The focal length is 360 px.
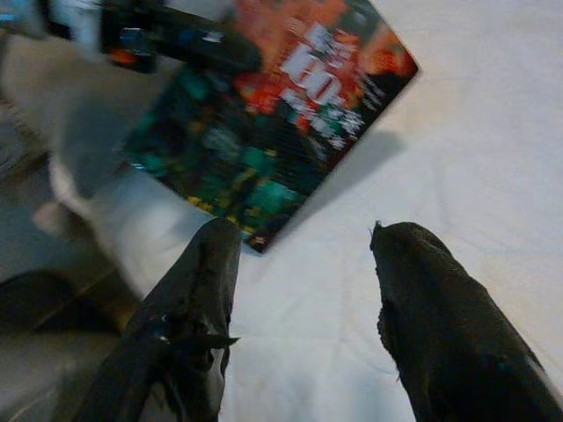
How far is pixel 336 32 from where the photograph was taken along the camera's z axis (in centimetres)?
26.1

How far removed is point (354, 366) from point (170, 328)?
0.226 m

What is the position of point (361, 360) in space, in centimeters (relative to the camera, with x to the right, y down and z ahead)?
(6.0, 11.1, 25.4)

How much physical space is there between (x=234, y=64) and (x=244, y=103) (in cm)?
3.2

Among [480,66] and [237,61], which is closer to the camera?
[237,61]

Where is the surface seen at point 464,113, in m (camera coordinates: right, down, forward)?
(0.203, -0.104, 0.378)

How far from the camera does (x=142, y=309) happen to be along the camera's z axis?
6.6cm

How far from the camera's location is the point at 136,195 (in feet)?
1.288

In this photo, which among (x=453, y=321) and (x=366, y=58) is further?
(x=366, y=58)

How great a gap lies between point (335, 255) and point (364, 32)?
0.178 meters

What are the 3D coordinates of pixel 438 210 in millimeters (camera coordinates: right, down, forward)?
(144, 1, 312)

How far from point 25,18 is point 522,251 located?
388 mm

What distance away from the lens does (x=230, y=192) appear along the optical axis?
0.289 m

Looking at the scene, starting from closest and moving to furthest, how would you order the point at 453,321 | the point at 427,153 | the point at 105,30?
the point at 453,321 → the point at 105,30 → the point at 427,153

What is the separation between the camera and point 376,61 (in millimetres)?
271

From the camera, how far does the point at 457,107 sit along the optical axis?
384 millimetres

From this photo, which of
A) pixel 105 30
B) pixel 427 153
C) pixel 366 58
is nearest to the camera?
pixel 105 30

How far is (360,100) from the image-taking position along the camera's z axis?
0.917 ft

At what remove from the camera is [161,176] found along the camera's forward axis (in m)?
0.278

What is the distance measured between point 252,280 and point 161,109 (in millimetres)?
158

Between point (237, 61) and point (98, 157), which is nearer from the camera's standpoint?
point (237, 61)

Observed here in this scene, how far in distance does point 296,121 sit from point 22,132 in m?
0.400

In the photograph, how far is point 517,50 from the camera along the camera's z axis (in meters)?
0.432
